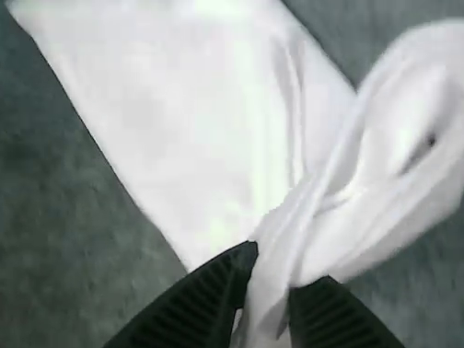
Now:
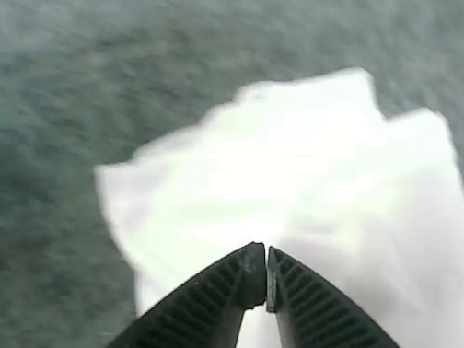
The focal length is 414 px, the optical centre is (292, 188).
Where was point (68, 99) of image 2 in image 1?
out of view
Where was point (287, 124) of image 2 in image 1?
out of view
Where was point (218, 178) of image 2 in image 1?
[90, 21]
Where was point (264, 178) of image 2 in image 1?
[128, 6]
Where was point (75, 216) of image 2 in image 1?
out of view
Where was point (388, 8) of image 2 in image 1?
out of view
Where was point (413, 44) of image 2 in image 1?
out of view
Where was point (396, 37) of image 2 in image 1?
out of view
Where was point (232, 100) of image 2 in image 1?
out of view
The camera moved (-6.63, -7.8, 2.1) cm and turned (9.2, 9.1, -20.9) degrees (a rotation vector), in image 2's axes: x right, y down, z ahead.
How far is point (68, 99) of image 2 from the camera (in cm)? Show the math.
Match in image 1: out of view, so can't triangulate
Depth ≈ 15.9 cm
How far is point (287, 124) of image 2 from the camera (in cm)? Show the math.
Match in image 1: out of view, so can't triangulate
Depth ≈ 17.7 cm
